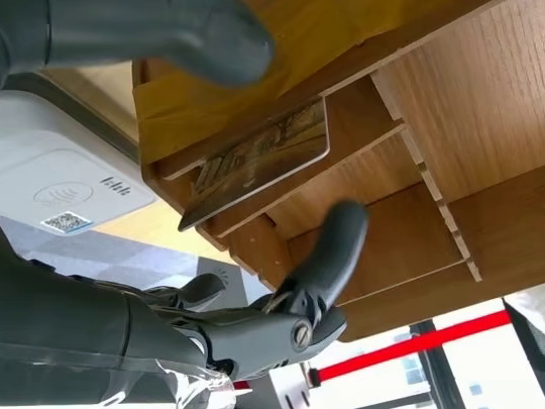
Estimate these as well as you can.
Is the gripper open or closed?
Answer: The gripper is open.
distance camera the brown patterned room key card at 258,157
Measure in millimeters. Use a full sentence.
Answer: The scene depth at the brown patterned room key card at 258,157 is 145 mm.
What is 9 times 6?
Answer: 54
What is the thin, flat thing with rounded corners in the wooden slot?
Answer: It is a patterned card.
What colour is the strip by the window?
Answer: The strip is red.
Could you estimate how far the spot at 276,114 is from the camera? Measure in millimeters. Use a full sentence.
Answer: The depth of the spot at 276,114 is 162 mm.
